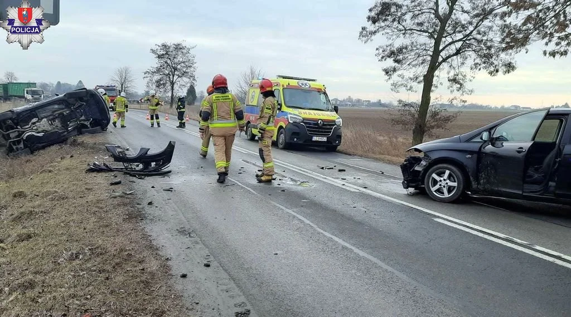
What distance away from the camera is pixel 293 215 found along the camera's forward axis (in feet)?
19.0

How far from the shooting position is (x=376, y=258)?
4.26m

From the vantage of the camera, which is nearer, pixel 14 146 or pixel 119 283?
pixel 119 283

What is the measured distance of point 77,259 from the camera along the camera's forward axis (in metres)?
3.95

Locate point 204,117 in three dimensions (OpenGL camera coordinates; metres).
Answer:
(-1.56, 0.79, -8.17)

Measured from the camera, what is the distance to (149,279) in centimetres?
358

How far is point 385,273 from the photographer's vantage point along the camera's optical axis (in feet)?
12.8

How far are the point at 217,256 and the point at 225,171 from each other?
3.95 meters

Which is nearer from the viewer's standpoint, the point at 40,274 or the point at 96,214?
the point at 40,274

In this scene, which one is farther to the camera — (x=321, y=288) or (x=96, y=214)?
(x=96, y=214)

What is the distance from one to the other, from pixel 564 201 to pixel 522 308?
125 inches

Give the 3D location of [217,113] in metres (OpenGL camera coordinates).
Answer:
(-1.32, 0.86, -8.17)

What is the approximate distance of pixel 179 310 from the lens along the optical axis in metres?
3.12

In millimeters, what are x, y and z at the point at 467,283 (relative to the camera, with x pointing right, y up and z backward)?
(1603, -1103, -3729)

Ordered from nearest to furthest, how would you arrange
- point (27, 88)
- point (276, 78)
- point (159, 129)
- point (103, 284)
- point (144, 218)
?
point (103, 284), point (144, 218), point (276, 78), point (159, 129), point (27, 88)

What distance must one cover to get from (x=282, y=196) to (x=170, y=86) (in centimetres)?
4437

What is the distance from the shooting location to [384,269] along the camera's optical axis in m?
3.99

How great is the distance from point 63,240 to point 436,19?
15.3m

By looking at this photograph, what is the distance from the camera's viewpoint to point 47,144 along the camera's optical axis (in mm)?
12148

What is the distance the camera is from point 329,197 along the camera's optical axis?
6.95 m

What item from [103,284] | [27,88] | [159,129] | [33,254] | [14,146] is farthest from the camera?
[27,88]

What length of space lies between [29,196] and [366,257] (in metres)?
5.86

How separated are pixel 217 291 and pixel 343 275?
3.77 feet
